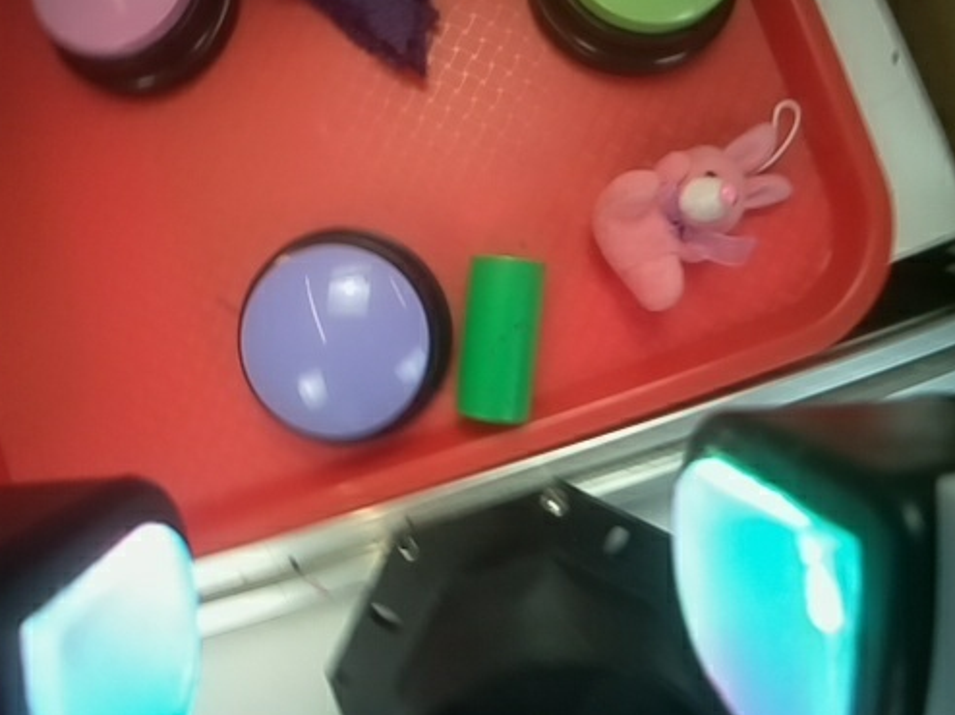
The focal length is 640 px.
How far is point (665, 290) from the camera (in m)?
0.237
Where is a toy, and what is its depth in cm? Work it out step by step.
Location: (665, 215)
Endpoints: (686, 151), (742, 263)
Size in the image = √((742 - 686)² + (263 - 151)²) = 125 px
True size ≈ 4.7 cm
Depth = focal length · true size / size in the image = 640 · 4.7 / 125 = 24.1 cm
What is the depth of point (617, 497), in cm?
25.1
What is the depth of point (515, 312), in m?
0.239
